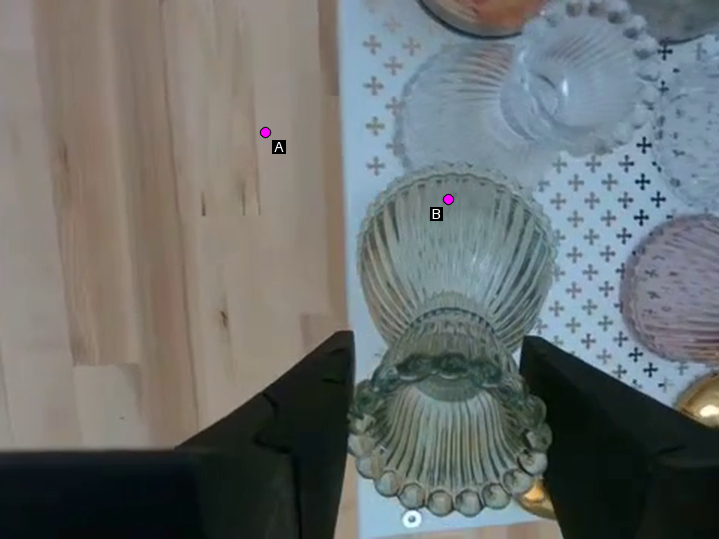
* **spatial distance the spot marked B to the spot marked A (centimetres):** 23.5
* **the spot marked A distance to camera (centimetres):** 33.4
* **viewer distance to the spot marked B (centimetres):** 12.9
